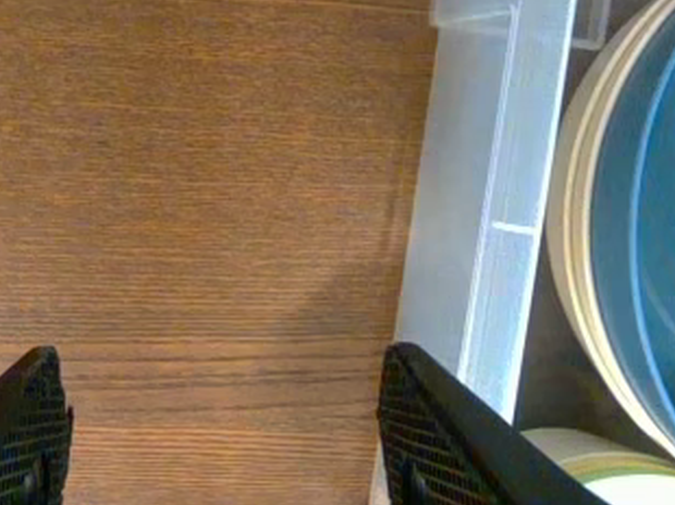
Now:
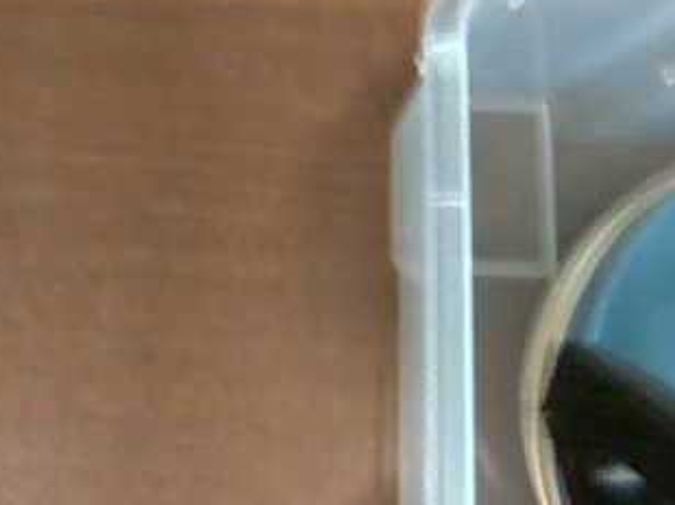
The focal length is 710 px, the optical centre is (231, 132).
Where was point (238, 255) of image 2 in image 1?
[201, 37]
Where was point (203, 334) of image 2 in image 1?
[164, 120]
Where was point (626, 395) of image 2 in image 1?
on the gripper
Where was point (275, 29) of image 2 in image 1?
out of view
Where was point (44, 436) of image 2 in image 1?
out of view
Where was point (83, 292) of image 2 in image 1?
[32, 77]
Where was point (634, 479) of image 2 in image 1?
on the gripper
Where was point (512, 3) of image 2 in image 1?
out of view
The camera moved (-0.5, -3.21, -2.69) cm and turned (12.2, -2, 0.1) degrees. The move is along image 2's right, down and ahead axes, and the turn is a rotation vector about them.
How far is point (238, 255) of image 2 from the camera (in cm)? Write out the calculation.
Match in image 1: (201, 37)
Lens distortion: small
Corrected for the turn = (201, 37) rotated by (-12.2, 2, -0.1) degrees = (226, 189)
Parallax in y = 189 - 255 = -66 px
Pixels from centre = 189 - 132 = 57 px
Depth = (focal length × move down - pixels from centre × move ahead) / parallax = (710 × (-3.21) - 57 × (-2.69)) / (-66) = (-2279.1 - (-153.33)) / (-66) = -2125.77 / (-66) = 32.2 cm
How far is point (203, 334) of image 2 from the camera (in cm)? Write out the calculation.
Match in image 1: (164, 120)
Lens distortion: small
Corrected for the turn = (164, 120) rotated by (-12.2, 2, -0.1) degrees = (188, 273)
Parallax in y = 273 - 334 = -61 px
Pixels from centre = 273 - 132 = 141 px
Depth = (focal length × move down - pixels from centre × move ahead) / parallax = (710 × (-3.21) - 141 × (-2.69)) / (-61) = (-2279.1 - (-379.29)) / (-61) = -1899.81 / (-61) = 31.1 cm
